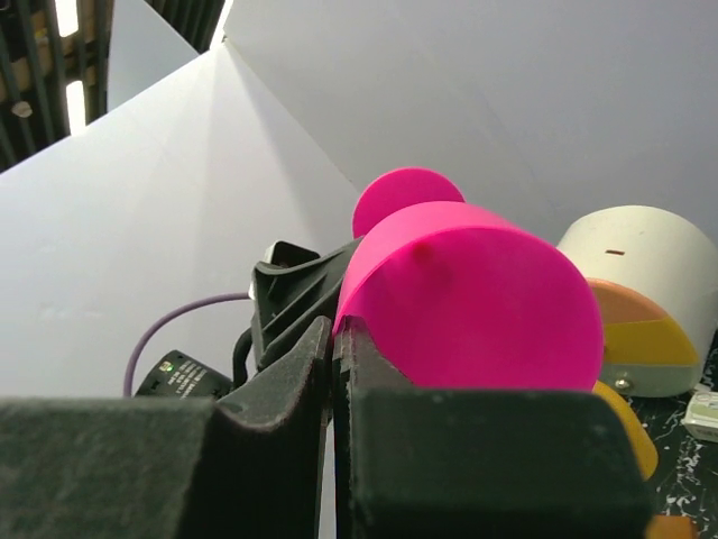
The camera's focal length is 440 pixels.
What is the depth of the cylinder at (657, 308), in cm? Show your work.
True size ≈ 26.1 cm
Edge pixels: (624, 207), (684, 391)
Apparent size = √((684 − 624)² + (391 − 207)²) = 194 px
Distance = focal length × true size / apparent size = 440 × 26.1 / 194 = 59.2 cm
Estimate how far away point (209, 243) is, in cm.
90.4
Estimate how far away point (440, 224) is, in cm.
14.9
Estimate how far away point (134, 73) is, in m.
1.218
